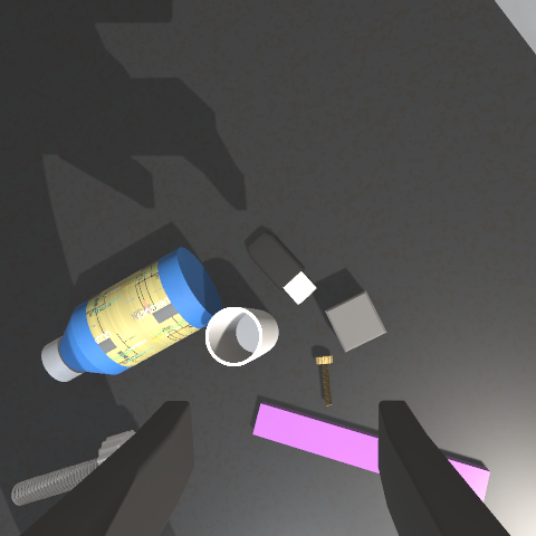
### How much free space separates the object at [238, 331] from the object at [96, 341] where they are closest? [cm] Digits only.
0.5

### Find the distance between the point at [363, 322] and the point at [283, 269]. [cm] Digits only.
6.9

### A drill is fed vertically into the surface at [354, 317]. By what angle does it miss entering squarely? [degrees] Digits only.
0

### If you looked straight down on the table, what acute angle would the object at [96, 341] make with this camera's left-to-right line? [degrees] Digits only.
28

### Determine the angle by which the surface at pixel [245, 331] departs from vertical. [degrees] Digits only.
90

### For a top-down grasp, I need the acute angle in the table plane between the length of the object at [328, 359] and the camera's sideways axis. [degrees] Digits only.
85

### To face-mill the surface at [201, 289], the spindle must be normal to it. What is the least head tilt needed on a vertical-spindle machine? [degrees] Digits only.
90

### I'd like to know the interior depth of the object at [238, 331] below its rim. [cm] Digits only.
5.4

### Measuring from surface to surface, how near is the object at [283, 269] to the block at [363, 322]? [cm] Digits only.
1.7

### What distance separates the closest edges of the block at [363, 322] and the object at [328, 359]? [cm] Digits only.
1.1

